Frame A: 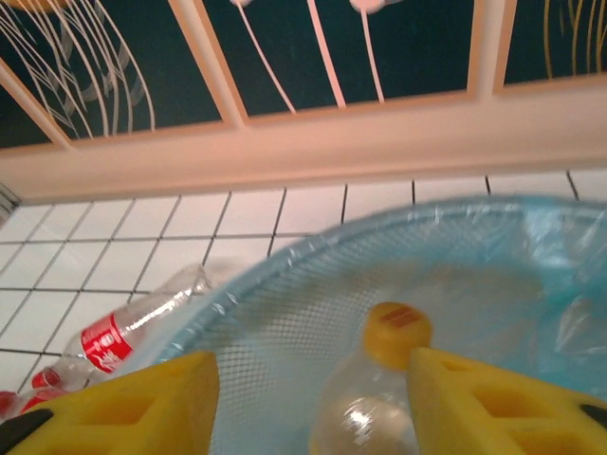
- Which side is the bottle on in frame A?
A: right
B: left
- B
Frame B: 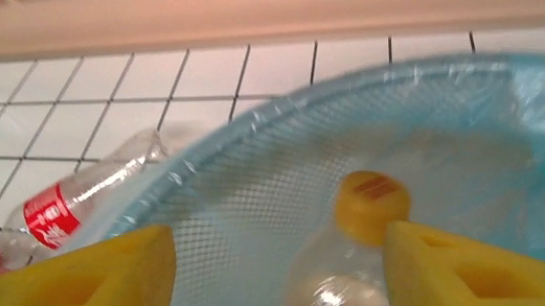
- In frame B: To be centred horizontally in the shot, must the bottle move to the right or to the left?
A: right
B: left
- A
